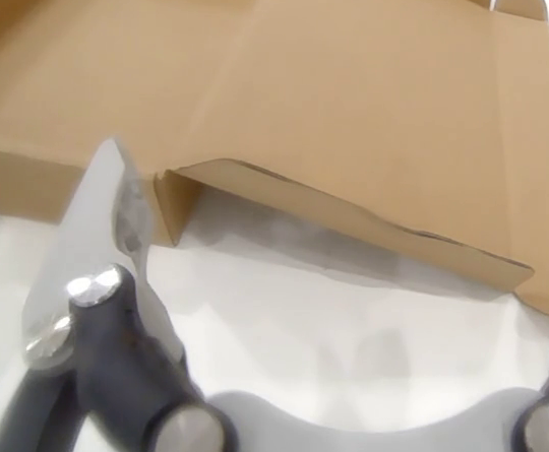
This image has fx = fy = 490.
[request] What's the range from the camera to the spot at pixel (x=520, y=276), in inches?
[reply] about 9.8 in
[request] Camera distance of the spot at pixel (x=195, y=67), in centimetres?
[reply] about 39.5 cm
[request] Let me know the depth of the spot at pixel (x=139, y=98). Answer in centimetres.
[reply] about 37.8 cm
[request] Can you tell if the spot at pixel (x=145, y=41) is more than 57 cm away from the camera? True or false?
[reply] false
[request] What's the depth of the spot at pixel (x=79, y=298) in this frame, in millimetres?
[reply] about 93 mm
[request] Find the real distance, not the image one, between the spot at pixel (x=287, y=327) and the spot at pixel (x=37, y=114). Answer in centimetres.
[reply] about 23.4 cm
